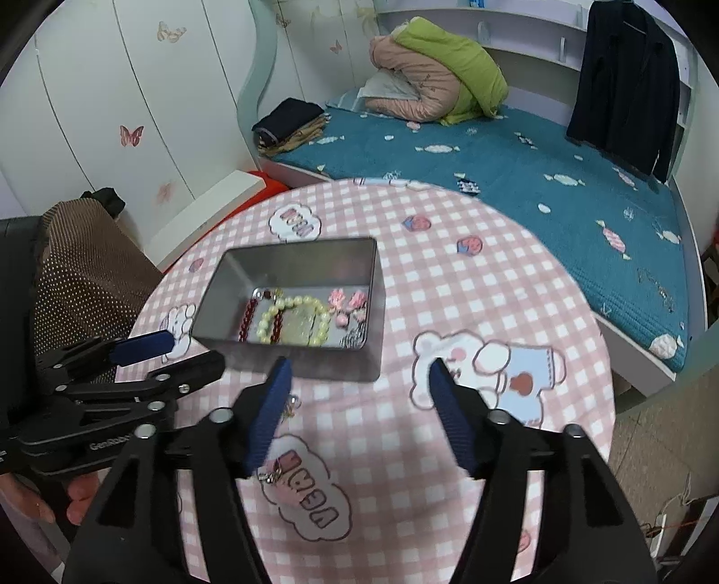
The camera sees the spot at pixel (214, 365) at a depth of 0.14 m.
Measured from the camera, the spot at pixel (503, 130) is 0.99 m away.
The real-world distance between the spot at pixel (419, 320) and the spot at pixel (136, 251) is approximately 1.01 m.
The distance between the camera and the spot at pixel (276, 240) comes out to 0.33 m.
Compared with the spot at pixel (419, 320), the spot at pixel (304, 162) is farther from the lens by 0.80 m.
The spot at pixel (136, 251) is at a depth of 0.75 m.
Looking through the camera, the spot at pixel (545, 120) is about 1.04 m away.
